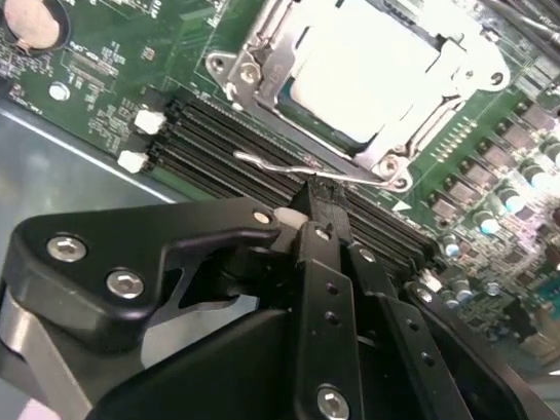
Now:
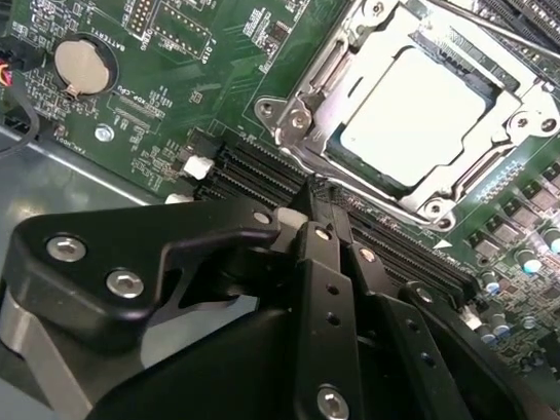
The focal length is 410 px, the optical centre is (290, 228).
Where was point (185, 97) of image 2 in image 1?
[137, 53]
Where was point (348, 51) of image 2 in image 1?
[293, 1]
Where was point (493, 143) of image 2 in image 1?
[444, 98]
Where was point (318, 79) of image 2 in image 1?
[264, 31]
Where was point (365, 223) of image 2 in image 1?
hidden
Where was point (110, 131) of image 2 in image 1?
[65, 90]
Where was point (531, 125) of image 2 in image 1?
[479, 79]
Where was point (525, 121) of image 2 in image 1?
[472, 74]
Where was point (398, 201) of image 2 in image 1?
[352, 160]
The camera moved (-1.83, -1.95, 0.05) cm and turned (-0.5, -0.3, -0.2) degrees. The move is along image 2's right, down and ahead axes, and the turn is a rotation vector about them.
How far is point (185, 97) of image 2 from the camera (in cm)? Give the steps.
Match in image 1: (137, 53)
Lens distortion: small
Without the rotation = (137, 53) rotated by (0.5, 0.3, 0.2) degrees = (139, 49)
Parallax in y = 49 - 97 = -48 px
Pixels from centre = 49 - 228 = -179 px
Depth = (focal length × move down - pixels from centre × move ahead) / parallax = (410 × (-1.95) - (-179) × 0.05) / (-48) = (-799.5 - (-8.95)) / (-48) = -790.55 / (-48) = 16.5 cm
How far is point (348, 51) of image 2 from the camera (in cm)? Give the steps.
Match in image 1: (293, 1)
Lens distortion: small
Without the rotation = (293, 1) rotated by (0.5, 0.3, 0.2) degrees = (296, -4)
Parallax in y = -4 - 51 = -55 px
Pixels from centre = -4 - 228 = -232 px
Depth = (focal length × move down - pixels from centre × move ahead) / parallax = (410 × (-1.95) - (-232) × 0.05) / (-55) = (-799.5 - (-11.6)) / (-55) = -787.9 / (-55) = 14.3 cm
